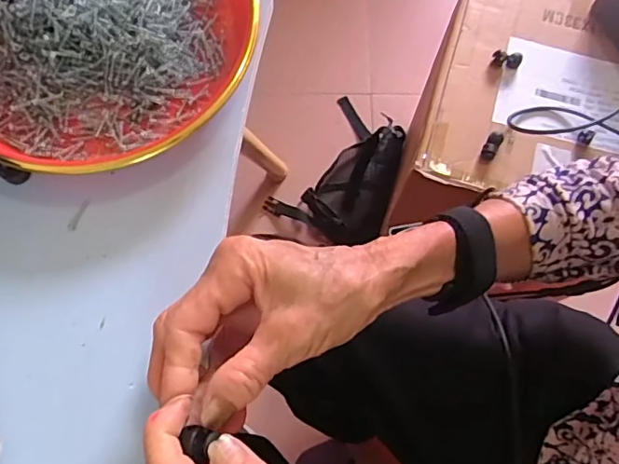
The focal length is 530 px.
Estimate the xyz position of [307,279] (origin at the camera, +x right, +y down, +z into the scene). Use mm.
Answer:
(-1, 23, 254)

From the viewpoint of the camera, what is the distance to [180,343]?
0.822ft

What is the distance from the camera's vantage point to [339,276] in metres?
0.258

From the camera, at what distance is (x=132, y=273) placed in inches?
12.90

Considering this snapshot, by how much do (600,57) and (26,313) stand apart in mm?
712

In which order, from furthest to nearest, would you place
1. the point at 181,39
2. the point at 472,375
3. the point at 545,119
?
the point at 545,119 → the point at 472,375 → the point at 181,39

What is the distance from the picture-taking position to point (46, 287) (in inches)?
12.91

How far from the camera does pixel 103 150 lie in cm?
34.4

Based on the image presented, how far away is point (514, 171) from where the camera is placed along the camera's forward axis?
2.095ft

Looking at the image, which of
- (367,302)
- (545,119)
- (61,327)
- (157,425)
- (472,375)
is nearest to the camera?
(157,425)

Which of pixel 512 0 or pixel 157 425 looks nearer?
pixel 157 425

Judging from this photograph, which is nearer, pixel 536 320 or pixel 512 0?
pixel 536 320

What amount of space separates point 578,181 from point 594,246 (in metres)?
0.043

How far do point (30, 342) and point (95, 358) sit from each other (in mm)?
41

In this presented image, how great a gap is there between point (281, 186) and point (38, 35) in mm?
783

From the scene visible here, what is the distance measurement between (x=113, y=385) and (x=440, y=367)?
0.274 meters

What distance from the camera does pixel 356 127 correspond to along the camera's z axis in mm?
1147

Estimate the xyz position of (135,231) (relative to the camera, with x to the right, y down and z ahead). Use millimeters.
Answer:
(-109, 0, 333)

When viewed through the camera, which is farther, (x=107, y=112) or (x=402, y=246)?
(x=107, y=112)

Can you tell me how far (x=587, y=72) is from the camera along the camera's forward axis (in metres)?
0.678

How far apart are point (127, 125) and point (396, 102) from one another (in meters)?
0.905

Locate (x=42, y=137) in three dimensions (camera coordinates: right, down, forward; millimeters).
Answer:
(-172, -61, 343)

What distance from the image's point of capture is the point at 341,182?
1.110 m
